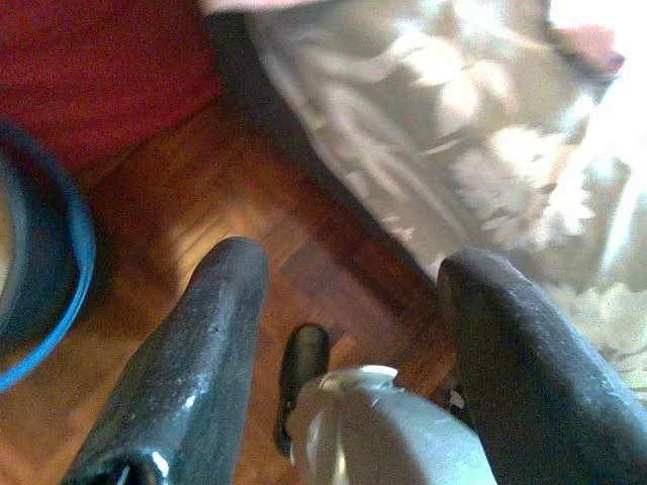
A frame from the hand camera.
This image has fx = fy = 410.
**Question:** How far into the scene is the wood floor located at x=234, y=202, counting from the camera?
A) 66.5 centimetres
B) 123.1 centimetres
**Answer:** A

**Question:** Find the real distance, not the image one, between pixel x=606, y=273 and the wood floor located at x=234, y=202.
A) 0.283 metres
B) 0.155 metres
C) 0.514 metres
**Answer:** C

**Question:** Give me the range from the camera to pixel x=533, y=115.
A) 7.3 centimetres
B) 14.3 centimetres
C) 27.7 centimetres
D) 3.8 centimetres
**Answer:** C

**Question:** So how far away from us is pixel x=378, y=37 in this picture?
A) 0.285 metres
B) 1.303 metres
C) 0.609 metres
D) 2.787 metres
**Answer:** A

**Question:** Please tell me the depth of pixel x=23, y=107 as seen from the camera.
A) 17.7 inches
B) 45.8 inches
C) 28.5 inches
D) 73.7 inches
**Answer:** A

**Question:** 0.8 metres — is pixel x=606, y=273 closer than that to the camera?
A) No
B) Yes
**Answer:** B

